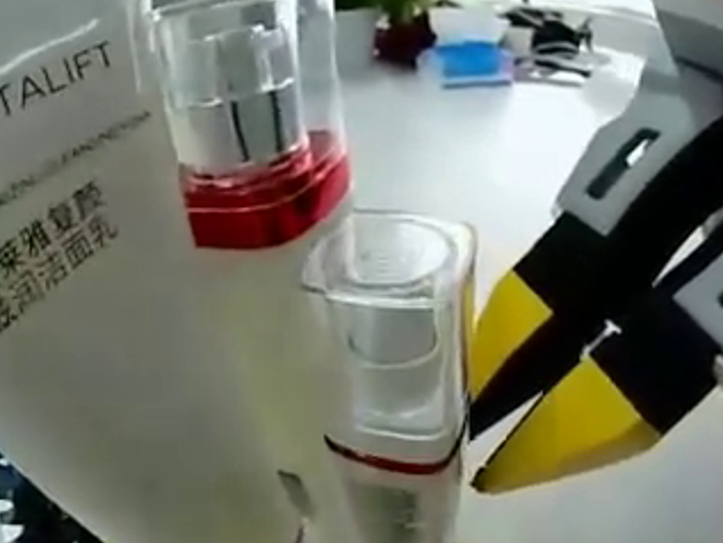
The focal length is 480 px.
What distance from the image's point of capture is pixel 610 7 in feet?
5.62

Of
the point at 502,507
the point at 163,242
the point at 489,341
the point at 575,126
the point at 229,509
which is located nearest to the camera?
the point at 163,242

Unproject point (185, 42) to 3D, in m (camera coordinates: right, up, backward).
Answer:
(-0.030, 0.040, -0.072)

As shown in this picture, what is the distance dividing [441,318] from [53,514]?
0.650 ft

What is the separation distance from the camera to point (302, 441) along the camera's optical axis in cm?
10.3

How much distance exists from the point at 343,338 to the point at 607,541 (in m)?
0.14

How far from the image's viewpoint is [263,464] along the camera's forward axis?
101mm

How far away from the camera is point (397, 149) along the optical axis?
47.7 centimetres

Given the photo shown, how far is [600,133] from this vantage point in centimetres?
12.1

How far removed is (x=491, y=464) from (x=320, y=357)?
0.06 m

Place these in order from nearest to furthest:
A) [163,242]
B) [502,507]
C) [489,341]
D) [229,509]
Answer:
[163,242]
[229,509]
[489,341]
[502,507]

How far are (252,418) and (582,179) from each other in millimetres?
101

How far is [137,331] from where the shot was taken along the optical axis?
0.07m

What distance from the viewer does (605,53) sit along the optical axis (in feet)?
3.94

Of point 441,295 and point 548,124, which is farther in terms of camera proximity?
point 548,124

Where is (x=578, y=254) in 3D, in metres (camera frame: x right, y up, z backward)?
(0.053, 0.005, -0.111)

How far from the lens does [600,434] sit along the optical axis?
0.290 ft

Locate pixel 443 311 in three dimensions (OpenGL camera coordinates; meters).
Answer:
(0.013, -0.006, -0.076)

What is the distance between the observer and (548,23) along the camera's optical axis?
1.11 m

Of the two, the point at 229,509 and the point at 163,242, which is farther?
the point at 229,509

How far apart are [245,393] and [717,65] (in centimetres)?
13.6

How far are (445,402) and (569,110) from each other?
25.38 inches
